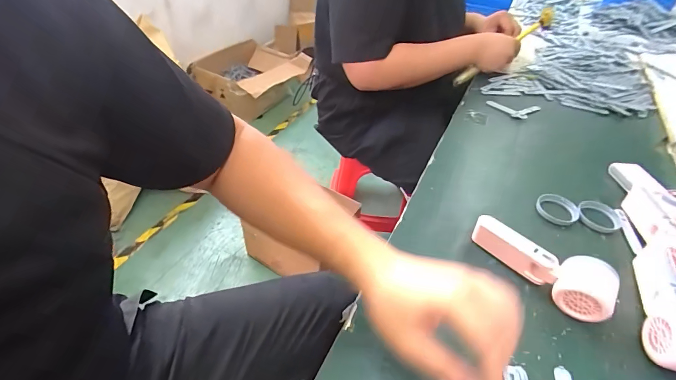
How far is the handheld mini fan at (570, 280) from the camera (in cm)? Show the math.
Edge pixels: (471, 237), (617, 296)
Actual size ~ 19.6 cm
Size in pixels = sqrt((617 - 471)**2 + (296 - 237)**2) = 157 px
Focal length ~ 340 px
Depth = focal length * actual size / size in pixels = 340 * 19.6 / 157 = 42.4 cm
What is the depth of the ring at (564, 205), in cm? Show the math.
Edge pixels: (537, 199), (578, 219)
Actual size ~ 7.2 cm
Size in pixels = sqrt((578 - 537)**2 + (219 - 199)**2) = 46 px
Depth = focal length * actual size / size in pixels = 340 * 7.2 / 46 = 53.2 cm
